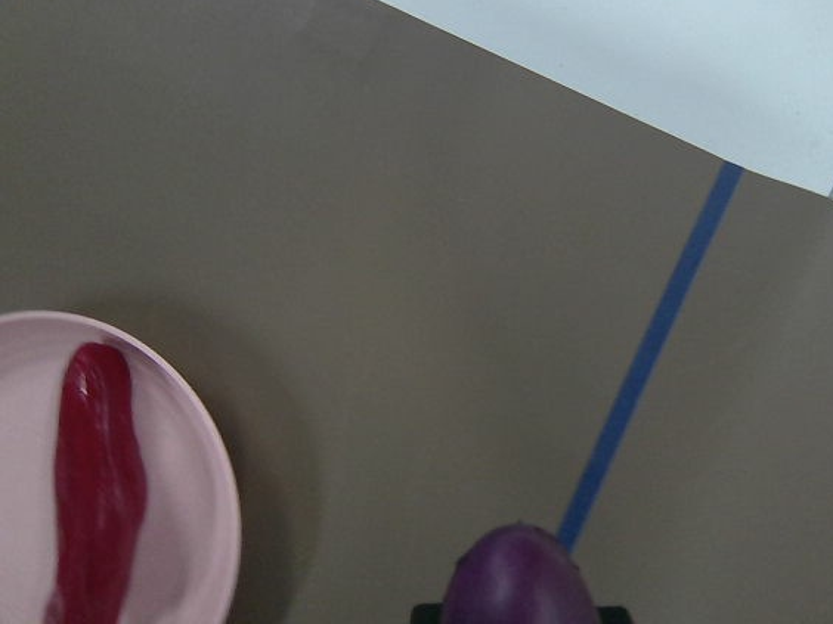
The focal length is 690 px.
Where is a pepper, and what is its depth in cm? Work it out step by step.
Pixel: (99, 468)
Endpoints: (55, 482), (145, 487)
Size in the image = sqrt((145 - 55)^2 + (487 - 482)^2) = 90 px
Real size: about 4.4 cm
Depth = focal length * real size / size in the image = 690 * 4.4 / 90 = 33.7 cm
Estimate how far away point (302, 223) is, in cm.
35.5
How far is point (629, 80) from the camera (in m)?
0.413
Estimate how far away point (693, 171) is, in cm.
34.0
